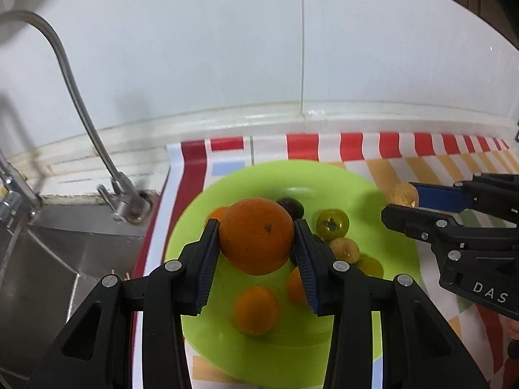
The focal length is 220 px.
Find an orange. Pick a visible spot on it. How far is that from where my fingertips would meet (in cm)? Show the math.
Where the fingertips would meet: at (256, 226), depth: about 13.1 cm
Orange: at (256, 228), depth: about 9.2 cm
Forward = object depth - fingertip depth = 9.2 - 13.1 = -3.9 cm
Right of the fingertips: about 0.0 cm
Down from the fingertips: about -0.9 cm
Straight-line distance = sqrt(forward^2 + right^2 + down^2) = sqrt((-3.9)^2 + 0.0^2 + (-0.9)^2) = 4.0 cm
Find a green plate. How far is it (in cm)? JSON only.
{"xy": [290, 178], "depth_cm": 23.3}
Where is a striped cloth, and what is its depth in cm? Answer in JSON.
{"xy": [387, 159], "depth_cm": 26.7}
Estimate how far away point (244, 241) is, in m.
0.090
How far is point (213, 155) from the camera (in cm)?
27.8
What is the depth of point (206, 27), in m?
0.196
